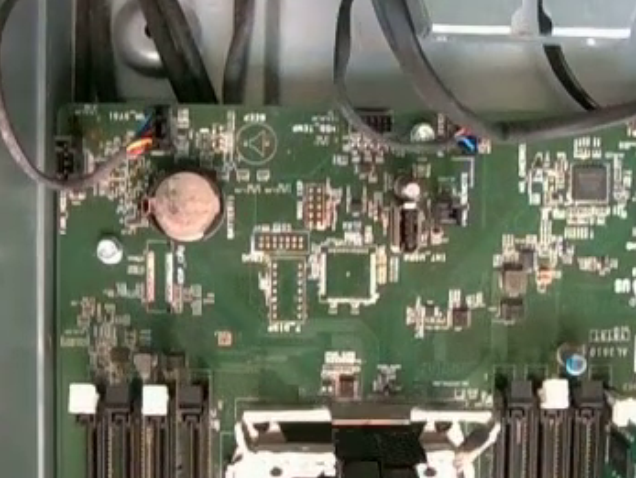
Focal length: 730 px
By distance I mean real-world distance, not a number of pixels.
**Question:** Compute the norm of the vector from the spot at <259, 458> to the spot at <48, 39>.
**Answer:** about 0.138 m

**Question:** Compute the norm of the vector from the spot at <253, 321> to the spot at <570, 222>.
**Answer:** about 0.102 m

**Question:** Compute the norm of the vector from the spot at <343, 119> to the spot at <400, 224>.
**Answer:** about 0.036 m

